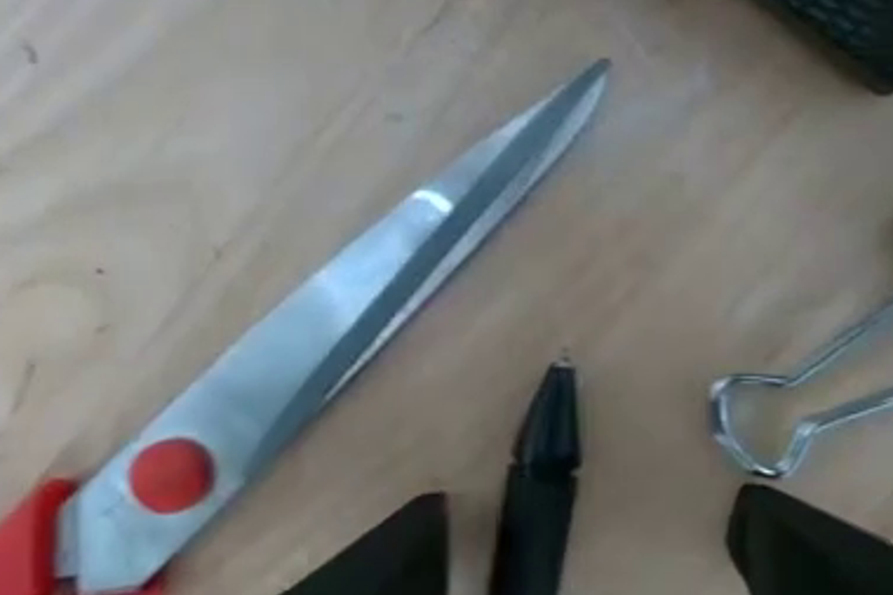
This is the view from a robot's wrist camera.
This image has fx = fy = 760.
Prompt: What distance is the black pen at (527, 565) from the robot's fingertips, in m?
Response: The distance separating the black pen at (527, 565) from the fingertips is 0.014 m.

